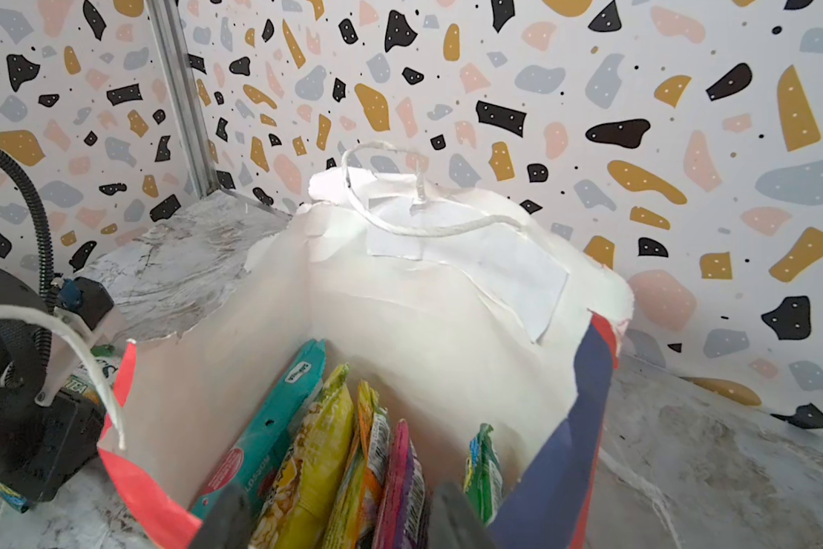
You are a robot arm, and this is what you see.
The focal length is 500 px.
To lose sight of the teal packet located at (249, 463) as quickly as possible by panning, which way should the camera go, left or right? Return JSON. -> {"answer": "right"}
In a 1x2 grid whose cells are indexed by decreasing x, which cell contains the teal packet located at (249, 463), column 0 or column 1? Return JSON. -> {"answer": "column 1"}
